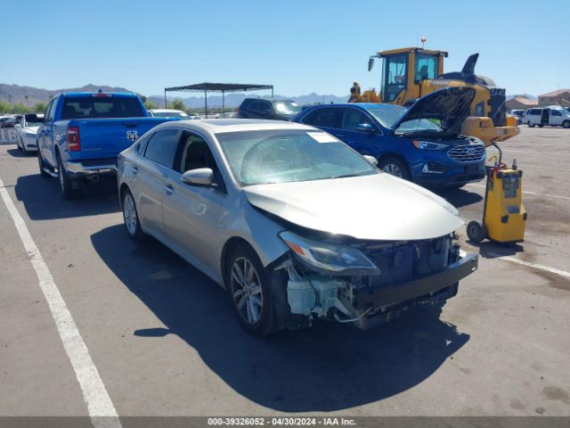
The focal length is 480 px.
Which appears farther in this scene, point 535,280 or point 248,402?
point 535,280

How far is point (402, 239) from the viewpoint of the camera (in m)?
3.33

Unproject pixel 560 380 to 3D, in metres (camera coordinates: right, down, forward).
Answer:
(1.88, 1.13, 3.26)

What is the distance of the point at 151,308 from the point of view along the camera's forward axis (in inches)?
172

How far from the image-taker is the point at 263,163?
14.5 ft

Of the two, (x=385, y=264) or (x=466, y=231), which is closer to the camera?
(x=385, y=264)

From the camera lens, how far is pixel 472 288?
4.79 metres

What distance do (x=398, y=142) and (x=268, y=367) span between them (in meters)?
6.17

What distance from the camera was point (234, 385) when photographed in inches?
126

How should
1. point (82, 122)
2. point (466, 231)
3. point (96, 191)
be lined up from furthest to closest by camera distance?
1. point (96, 191)
2. point (82, 122)
3. point (466, 231)

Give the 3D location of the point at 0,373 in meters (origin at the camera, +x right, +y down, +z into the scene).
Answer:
(-2.02, 1.13, 3.38)

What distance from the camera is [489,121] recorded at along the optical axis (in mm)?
9195

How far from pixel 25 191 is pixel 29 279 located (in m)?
5.83

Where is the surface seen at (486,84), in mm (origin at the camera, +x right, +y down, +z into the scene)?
(5982, -3842, 14164)

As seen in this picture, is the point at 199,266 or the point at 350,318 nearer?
the point at 350,318

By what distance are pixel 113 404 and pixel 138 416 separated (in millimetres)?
234

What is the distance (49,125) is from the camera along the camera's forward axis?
975 cm

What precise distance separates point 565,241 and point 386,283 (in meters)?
4.24

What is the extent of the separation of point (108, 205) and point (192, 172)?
5186 mm

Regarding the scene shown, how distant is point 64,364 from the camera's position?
3.48m

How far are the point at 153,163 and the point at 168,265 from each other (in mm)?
1179

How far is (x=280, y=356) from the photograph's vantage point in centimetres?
355

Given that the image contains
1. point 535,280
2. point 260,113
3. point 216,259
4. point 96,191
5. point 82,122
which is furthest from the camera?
point 260,113
